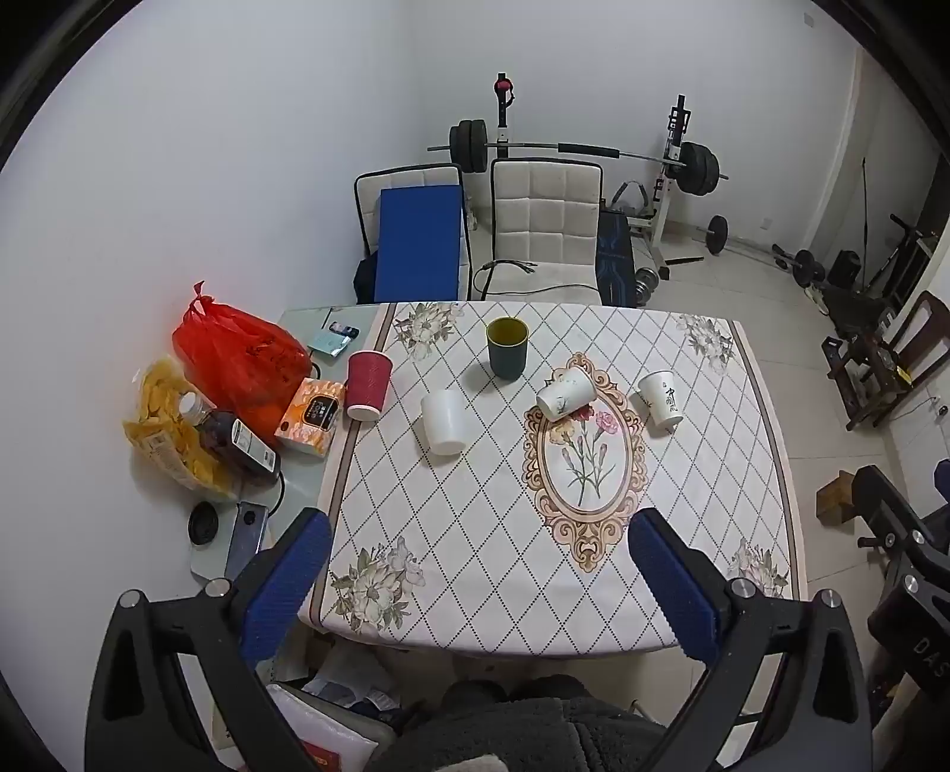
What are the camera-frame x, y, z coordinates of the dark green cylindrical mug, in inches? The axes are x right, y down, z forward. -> (2.0, -4.9, 25.5)
